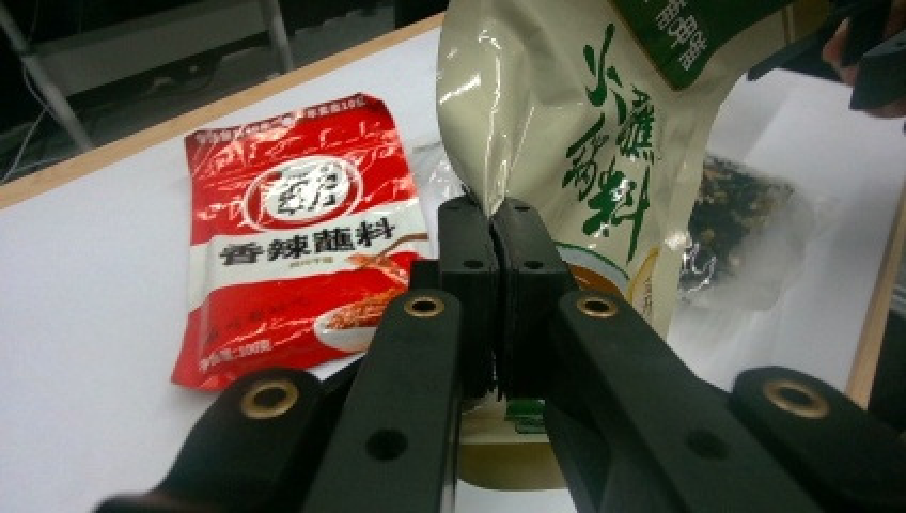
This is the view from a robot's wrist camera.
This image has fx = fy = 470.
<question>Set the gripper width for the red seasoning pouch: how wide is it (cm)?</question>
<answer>Probably around 15.3 centimetres.</answer>
